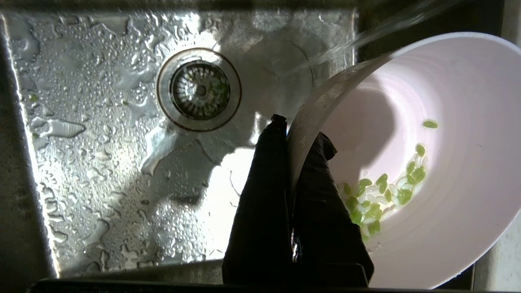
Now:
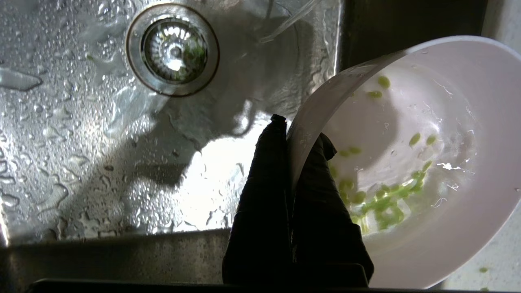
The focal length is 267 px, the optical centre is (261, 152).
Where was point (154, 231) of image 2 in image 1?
[188, 260]
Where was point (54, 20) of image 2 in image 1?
[94, 73]
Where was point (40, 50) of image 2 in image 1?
[84, 101]
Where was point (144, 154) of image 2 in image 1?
[176, 187]
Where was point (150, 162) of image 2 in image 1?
[182, 194]
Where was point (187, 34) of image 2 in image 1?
[210, 73]
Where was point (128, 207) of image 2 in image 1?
[163, 238]
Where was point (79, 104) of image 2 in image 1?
[117, 145]
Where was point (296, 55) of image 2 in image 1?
[314, 83]
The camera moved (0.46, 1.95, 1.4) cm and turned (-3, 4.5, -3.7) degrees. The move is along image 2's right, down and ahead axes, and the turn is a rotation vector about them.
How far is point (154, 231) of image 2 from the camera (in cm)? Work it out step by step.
Match in image 1: (188, 260)
Lens distortion: small
Without the rotation = (188, 260) rotated by (3, -4.5, 3.7) degrees = (160, 241)
Shift in y = 241 - 231 = 10 px
Pixels from centre = 241 - 152 = 89 px
Depth = (focal length * move down - pixels from centre * move ahead) / shift = (267 * 1.95 - 89 * 1.4) / 10 = (520.65 - 124.6) / 10 = 396.05 / 10 = 39.6 cm
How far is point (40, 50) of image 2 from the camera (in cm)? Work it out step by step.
Match in image 1: (84, 101)
Lens distortion: small
Without the rotation = (84, 101) rotated by (3, -4.5, 3.7) degrees = (54, 70)
Shift in y = 70 - 50 = 20 px
Pixels from centre = 70 - 152 = -82 px
Depth = (focal length * move down - pixels from centre * move ahead) / shift = (267 * 1.95 - (-82) * 1.4) / 20 = (520.65 - (-114.8)) / 20 = 635.45 / 20 = 31.8 cm
